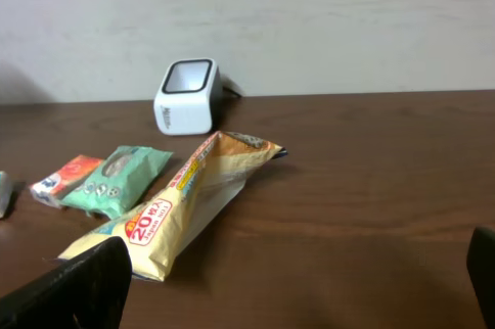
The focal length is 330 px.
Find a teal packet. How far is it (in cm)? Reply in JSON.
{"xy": [107, 194], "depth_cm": 35.6}
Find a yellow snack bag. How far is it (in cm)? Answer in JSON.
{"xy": [163, 225], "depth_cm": 24.8}
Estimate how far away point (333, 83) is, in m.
0.606
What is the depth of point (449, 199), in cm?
34.7
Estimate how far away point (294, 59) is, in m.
0.592
